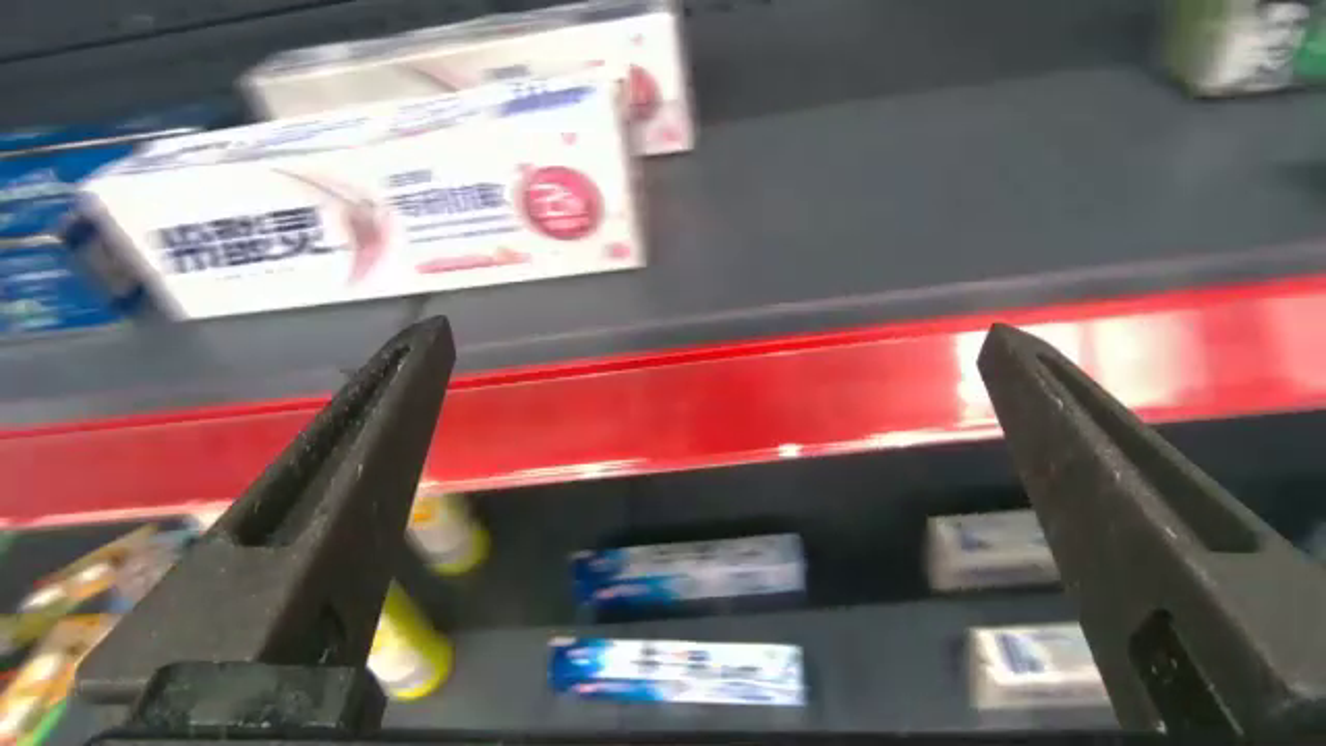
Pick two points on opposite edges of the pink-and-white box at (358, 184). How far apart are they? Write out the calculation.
Physical size ≈ 7.0 cm
Edge pixels: (349, 111), (372, 298)
Size in pixels = √((372 - 349)² + (298 - 111)²) = 188 px
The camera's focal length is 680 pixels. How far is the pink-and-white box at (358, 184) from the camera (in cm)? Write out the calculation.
Distance = focal length × physical size / size in pixels = 680 × 7.0 / 188 = 25.3 cm
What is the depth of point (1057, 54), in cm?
32.6
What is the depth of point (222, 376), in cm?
23.8
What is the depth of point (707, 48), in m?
0.401
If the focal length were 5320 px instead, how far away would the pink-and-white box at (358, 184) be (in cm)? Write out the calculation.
Distance = focal length × physical size / size in pixels = 5320 × 7.0 / 188 = 198.1 cm
